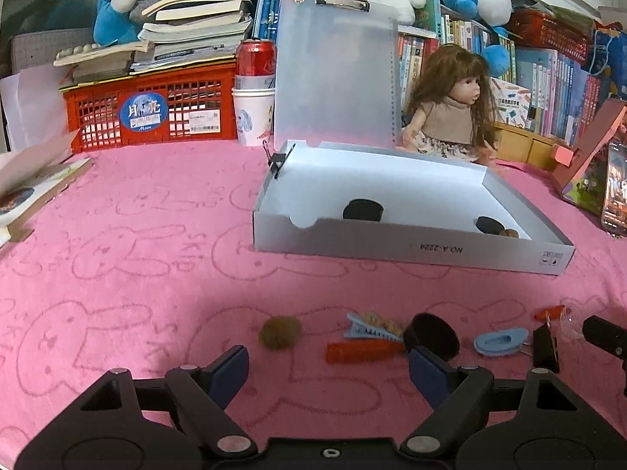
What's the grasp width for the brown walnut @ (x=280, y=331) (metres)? 0.02 metres
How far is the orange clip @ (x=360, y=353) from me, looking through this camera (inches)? 7 inches
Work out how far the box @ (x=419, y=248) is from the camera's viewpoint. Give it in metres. 0.25 metres
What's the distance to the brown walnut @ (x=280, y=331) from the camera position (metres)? 0.17 metres
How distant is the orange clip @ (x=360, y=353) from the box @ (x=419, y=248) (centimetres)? 11 centimetres
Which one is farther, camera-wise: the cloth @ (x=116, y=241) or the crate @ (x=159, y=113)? The crate
